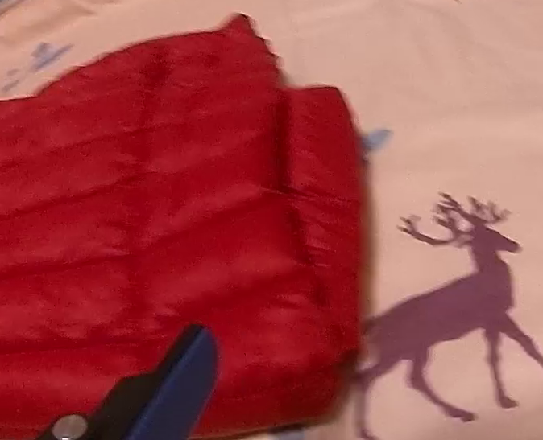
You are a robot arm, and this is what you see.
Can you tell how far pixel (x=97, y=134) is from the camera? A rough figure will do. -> 10 inches
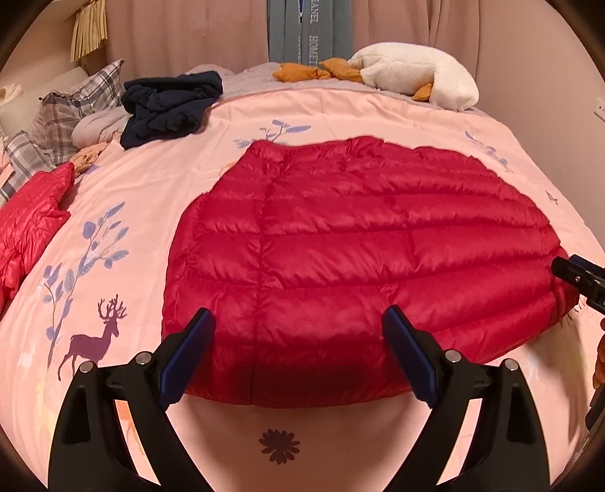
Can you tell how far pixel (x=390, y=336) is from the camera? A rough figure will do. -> 4 inches
